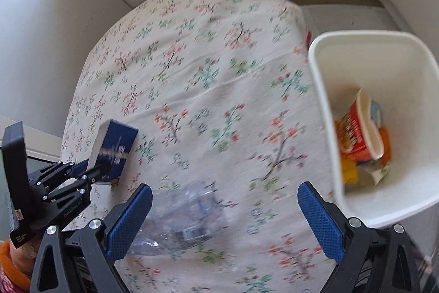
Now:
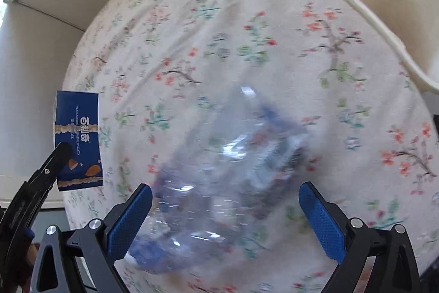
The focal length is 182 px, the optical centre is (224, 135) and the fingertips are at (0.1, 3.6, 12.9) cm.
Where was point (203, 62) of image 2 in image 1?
[186, 128]
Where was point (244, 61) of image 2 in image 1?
[211, 142]
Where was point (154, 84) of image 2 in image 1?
[152, 122]
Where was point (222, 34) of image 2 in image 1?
[208, 110]
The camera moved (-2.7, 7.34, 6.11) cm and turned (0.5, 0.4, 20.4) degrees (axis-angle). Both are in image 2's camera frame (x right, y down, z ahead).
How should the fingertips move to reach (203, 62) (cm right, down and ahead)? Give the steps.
Same point in image 1: (186, 128)
Lens distortion: small
Without the rotation = (186, 128) rotated by (-0.5, -0.4, -20.4) degrees = (185, 143)
Parallax in y = 143 - 62 = 81 px
Pixels from centre = 143 - 135 = 8 px
Depth = (focal length * move down - pixels from centre * move ahead) / parallax = (182 * 7.34 - 8 * 6.11) / 81 = (1335.88 - 48.88) / 81 = 1287 / 81 = 15.9 cm
Right of the camera: about -2.0 cm
Down from the camera: about -6.7 cm
From the fingertips = (right, down, depth) - fingertips = (-2.0, -6.7, 15.9) - (0.1, 3.6, 12.9) = (-2.1, -10.3, 3.0) cm
Between the fingers? no
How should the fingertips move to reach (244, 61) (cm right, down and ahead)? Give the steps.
Same point in image 1: (211, 142)
Lens distortion: small
Without the rotation = (211, 142) rotated by (-0.5, -0.4, -20.4) degrees = (213, 148)
Parallax in y = 148 - 61 = 87 px
Pixels from centre = 148 - 135 = 13 px
Depth = (focal length * move down - pixels from centre * move ahead) / parallax = (182 * 7.34 - 13 * 6.11) / 87 = (1335.88 - 79.43) / 87 = 1256.45 / 87 = 14.4 cm
Right of the camera: about 1.6 cm
Down from the camera: about -6.3 cm
From the fingertips = (right, down, depth) - fingertips = (1.6, -6.3, 14.4) - (0.1, 3.6, 12.9) = (1.5, -9.9, 1.5) cm
Between the fingers? no
